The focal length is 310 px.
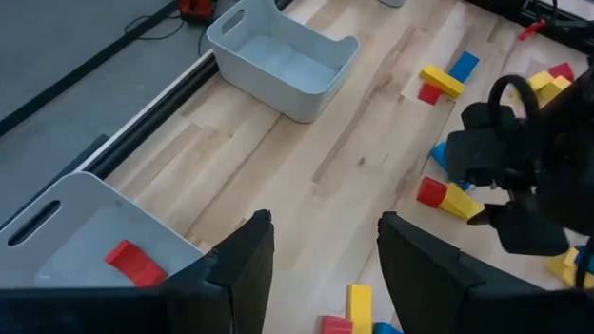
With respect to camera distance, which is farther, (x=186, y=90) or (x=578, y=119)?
(x=186, y=90)

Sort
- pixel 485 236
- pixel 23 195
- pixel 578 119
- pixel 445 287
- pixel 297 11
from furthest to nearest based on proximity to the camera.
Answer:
pixel 23 195, pixel 297 11, pixel 485 236, pixel 578 119, pixel 445 287

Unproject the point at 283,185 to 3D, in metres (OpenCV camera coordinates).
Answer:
(-0.019, 0.025, 0.428)

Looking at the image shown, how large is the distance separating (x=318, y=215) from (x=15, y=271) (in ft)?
1.113

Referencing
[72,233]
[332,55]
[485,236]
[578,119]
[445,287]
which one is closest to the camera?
[445,287]

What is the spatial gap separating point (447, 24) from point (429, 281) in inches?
26.82

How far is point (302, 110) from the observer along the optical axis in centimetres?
44.4

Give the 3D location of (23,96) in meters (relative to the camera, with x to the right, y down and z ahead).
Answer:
(-1.287, -0.331, 1.444)

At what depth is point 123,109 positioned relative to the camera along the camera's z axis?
4.766ft

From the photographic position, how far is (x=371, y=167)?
45.2cm

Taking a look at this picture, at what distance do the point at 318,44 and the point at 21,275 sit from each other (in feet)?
1.604

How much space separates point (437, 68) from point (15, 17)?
2.186 meters

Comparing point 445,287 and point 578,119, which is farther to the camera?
point 578,119

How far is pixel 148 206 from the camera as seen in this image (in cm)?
39.9

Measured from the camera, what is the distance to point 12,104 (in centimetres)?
142.1

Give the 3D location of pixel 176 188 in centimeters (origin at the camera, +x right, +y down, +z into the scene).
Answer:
(-16.2, 2.9, 41.3)

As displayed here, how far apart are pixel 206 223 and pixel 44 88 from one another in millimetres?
1604

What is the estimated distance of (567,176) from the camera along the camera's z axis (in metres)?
0.222

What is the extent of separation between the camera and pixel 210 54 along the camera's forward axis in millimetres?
498

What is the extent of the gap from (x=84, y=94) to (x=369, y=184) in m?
1.575

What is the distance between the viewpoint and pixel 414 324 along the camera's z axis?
0.078 m

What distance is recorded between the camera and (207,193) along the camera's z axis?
1.355 ft

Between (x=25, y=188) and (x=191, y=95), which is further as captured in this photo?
(x=25, y=188)
